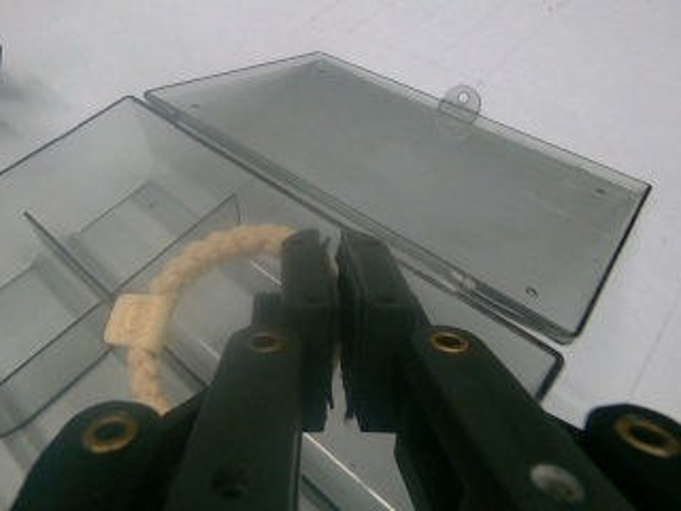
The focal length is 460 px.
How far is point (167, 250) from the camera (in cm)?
19.5
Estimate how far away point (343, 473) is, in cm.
14.0
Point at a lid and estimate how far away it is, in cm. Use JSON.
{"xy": [501, 209], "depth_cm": 19.8}
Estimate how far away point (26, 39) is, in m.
0.31
